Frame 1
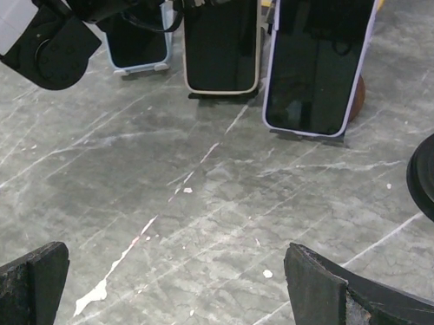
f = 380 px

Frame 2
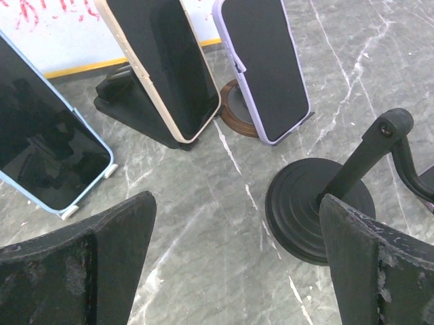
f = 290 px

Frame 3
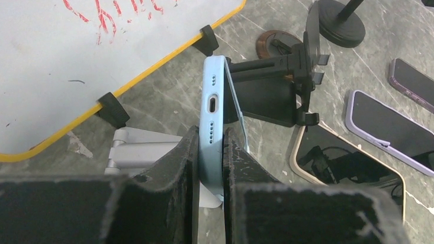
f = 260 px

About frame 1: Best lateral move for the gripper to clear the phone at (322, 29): left.
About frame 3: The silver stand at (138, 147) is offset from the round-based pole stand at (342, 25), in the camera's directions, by 285 mm to the left, 179 mm down and 239 mm back.
